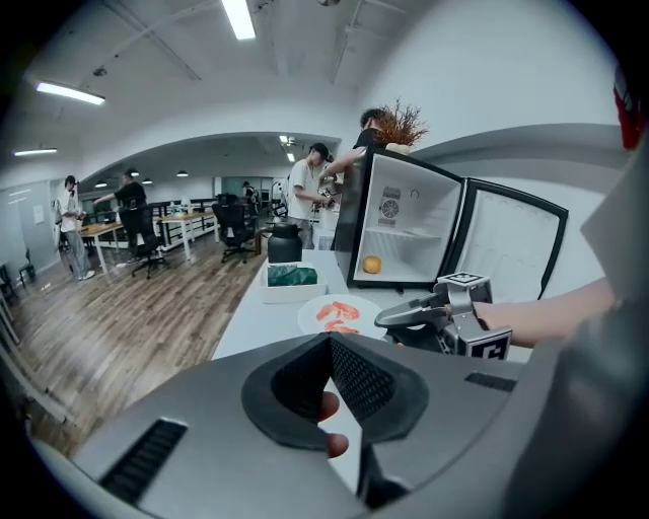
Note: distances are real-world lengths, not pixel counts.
Distance from the spot at (223, 341) to the spot at (452, 203)? Answer: about 87.4 centimeters
Is the spot at (430, 354) at a shallower depth than the spot at (316, 254)? Answer: yes
The spot at (223, 341) is how far from the camera? Answer: about 29.7 centimeters
